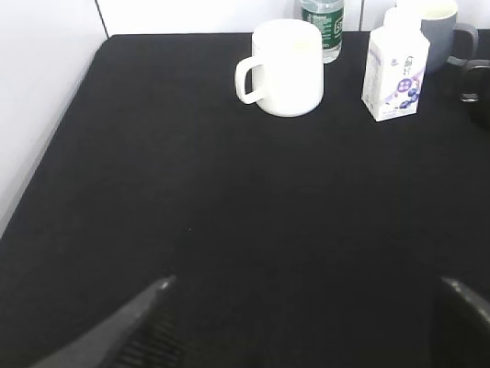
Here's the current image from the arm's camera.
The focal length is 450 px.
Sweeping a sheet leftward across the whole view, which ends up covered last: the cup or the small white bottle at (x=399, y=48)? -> the cup
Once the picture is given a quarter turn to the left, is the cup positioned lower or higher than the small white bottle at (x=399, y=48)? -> lower
